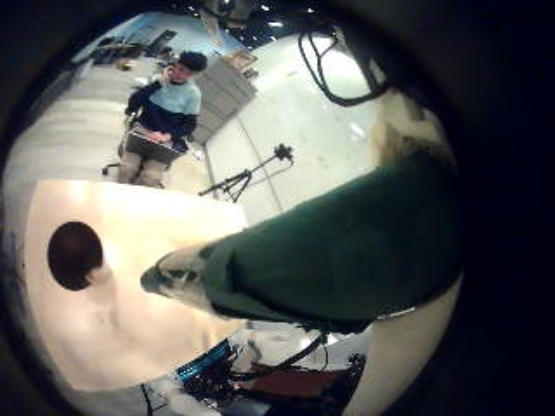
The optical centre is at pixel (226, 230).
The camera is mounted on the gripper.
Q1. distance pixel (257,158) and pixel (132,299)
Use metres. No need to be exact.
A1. 1.7 m

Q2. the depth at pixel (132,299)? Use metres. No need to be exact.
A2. 0.3 m

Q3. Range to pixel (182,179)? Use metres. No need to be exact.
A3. 1.6 m

